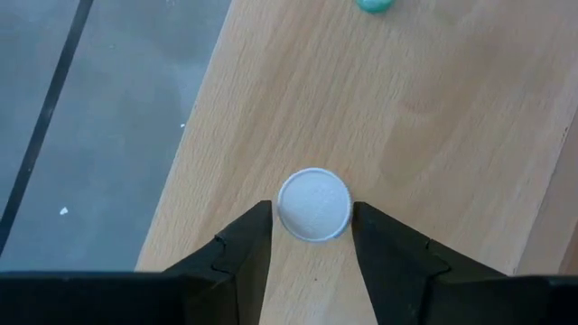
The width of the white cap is 2.5 cm.
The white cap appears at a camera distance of 10.1 cm.
